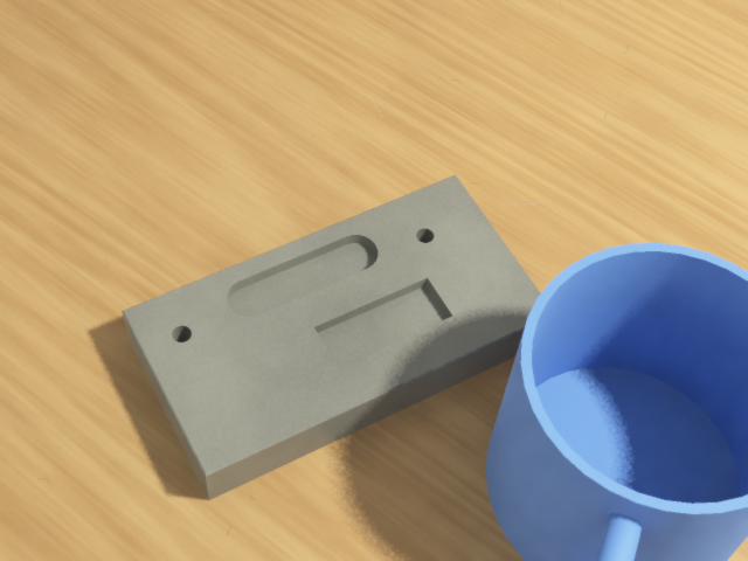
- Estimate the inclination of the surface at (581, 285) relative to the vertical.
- 0 degrees
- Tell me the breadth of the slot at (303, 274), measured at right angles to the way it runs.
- 1.5 cm
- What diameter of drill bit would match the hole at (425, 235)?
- 0.6 cm
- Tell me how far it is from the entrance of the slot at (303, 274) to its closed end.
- 0.5 cm
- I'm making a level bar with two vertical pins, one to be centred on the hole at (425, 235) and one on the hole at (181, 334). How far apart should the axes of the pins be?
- 9.3 cm
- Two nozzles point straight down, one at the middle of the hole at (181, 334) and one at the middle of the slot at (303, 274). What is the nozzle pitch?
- 4.7 cm
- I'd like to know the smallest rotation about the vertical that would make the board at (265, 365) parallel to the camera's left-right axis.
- 29 degrees
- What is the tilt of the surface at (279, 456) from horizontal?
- 90 degrees
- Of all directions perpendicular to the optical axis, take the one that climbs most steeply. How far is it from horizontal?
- 33 degrees
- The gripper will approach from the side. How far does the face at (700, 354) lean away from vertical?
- 0 degrees
